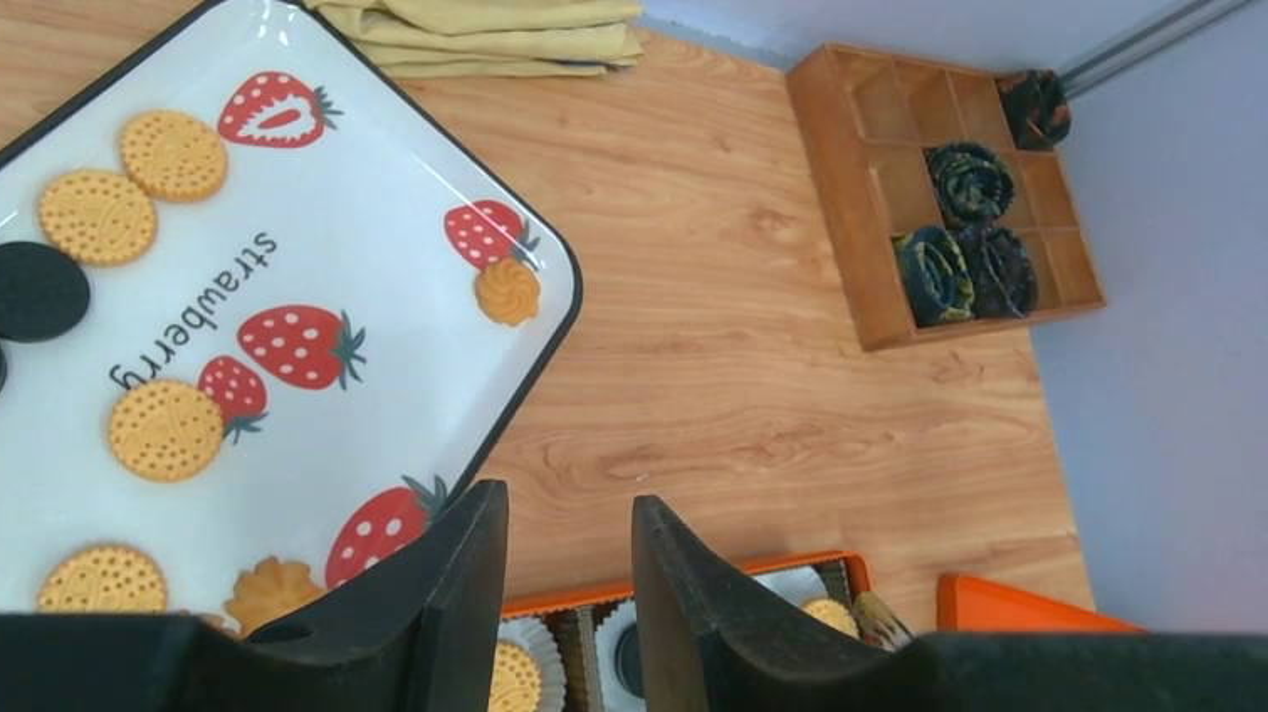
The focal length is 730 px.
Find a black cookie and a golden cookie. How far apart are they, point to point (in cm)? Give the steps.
Black cookie: pixel (24, 284), depth ≈ 32.0 cm
Golden cookie: pixel (93, 210), depth ≈ 34.0 cm
Gap in the image plane ≈ 4.2 cm
Depth gap = 34.0 − 32.0 = 2.0 cm
Straight-line distance = √(gap in the image plane² + depth gap²) = √(4.2² + 2.0²) = 4.7 cm
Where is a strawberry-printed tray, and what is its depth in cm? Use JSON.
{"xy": [291, 303], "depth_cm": 38.6}
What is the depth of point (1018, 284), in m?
0.638
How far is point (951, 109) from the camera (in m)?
0.682
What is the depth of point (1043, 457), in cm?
72.1
